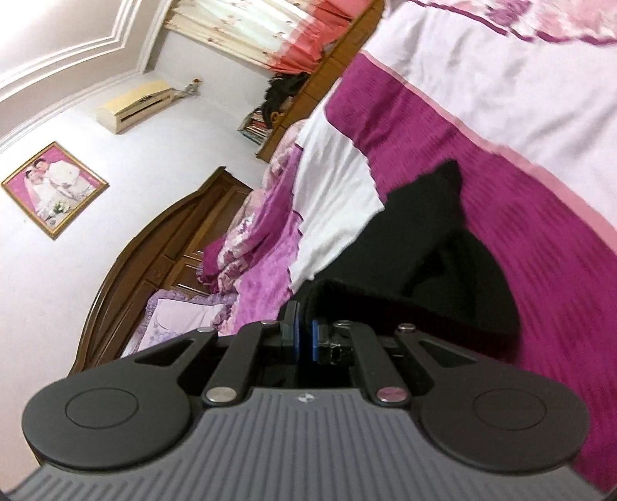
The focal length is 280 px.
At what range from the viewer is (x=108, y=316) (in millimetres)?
1181

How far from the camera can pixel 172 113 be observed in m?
2.372

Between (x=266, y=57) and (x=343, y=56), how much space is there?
0.773 m

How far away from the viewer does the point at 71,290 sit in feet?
3.748

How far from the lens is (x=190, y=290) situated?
1418mm

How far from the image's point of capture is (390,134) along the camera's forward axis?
0.574m

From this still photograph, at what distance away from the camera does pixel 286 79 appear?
7.494ft

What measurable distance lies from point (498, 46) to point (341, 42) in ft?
6.497

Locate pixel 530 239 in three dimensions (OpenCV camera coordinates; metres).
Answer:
(0.182, -0.002, 0.186)

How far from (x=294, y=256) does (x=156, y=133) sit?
2.068m

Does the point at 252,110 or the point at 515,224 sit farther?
the point at 252,110

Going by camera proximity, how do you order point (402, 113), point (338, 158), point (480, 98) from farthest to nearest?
point (338, 158) → point (402, 113) → point (480, 98)

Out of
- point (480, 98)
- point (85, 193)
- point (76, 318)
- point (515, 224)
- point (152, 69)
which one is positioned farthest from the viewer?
point (152, 69)

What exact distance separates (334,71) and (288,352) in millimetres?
2400

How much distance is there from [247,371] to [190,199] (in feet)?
6.638

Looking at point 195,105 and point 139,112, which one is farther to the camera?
point 195,105

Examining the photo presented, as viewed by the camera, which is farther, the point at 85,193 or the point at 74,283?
the point at 85,193

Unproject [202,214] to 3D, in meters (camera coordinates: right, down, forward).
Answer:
(-0.723, -0.190, 1.886)

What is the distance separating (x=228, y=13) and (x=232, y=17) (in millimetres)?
67

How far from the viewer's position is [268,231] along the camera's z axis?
1.021 m

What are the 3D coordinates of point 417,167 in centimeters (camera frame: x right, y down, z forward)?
(17.3, -11.8, 42.5)

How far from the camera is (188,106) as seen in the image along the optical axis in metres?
2.566

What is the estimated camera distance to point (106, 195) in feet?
5.115
